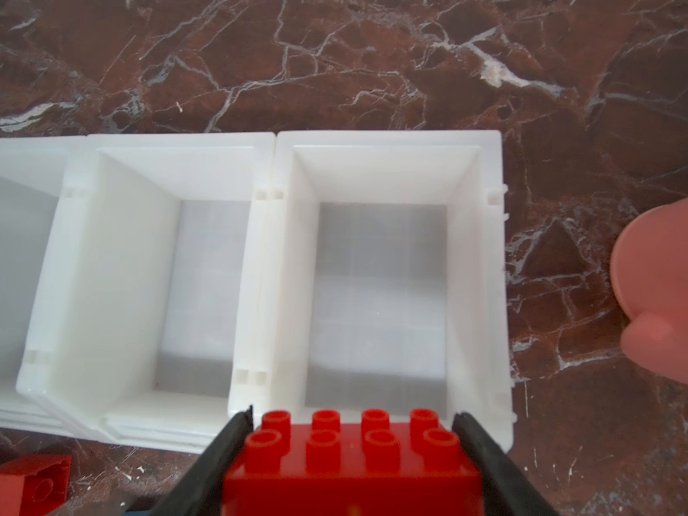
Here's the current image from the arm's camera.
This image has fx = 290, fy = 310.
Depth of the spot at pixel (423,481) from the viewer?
roughly 62 millimetres
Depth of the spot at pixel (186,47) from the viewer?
roughly 286 millimetres
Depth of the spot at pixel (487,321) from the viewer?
roughly 135 millimetres
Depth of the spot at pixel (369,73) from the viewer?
roughly 254 millimetres
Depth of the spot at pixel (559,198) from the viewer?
roughly 215 millimetres
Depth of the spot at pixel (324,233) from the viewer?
roughly 228 millimetres
